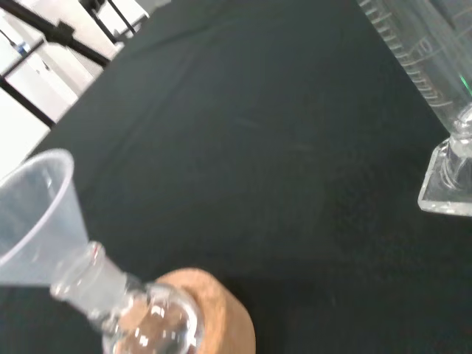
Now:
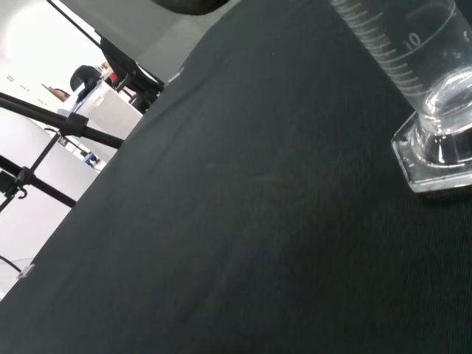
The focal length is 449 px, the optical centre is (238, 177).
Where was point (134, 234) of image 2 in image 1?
[160, 165]
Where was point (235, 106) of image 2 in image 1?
[257, 68]
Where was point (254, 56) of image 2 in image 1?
[271, 19]
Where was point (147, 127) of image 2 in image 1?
[143, 57]
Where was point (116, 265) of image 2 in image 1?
[145, 190]
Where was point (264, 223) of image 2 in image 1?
[304, 183]
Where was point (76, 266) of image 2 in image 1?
[91, 182]
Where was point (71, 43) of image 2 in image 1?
out of view
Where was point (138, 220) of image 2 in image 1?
[161, 153]
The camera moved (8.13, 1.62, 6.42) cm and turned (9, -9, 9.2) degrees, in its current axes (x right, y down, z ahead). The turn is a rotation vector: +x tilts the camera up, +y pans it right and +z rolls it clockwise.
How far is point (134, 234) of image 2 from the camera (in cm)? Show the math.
Same point in image 1: (160, 165)
Lens distortion: small
Without the rotation = (160, 165) rotated by (-9, 9, -9.2) degrees = (235, 242)
Disparity in x = 235 - 134 = 101 px
Pixels from centre = 235 - 238 = -3 px
Depth = (focal length * move right - pixels from centre * move ahead) / disparity = (449 * 8.13 - (-3) * 6.42) / 101 = (3650.37 - (-19.26)) / 101 = 3669.63 / 101 = 36.3 cm
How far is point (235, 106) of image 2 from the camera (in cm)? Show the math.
Same point in image 1: (257, 68)
Lens distortion: small
Without the rotation = (257, 68) rotated by (-9, 9, -9.2) degrees = (315, 132)
Disparity in x = 315 - 235 = 80 px
Pixels from centre = 315 - 238 = 77 px
Depth = (focal length * move right - pixels from centre * move ahead) / disparity = (449 * 8.13 - 77 * 6.42) / 80 = (3650.37 - 494.34) / 80 = 3156.03 / 80 = 39.5 cm
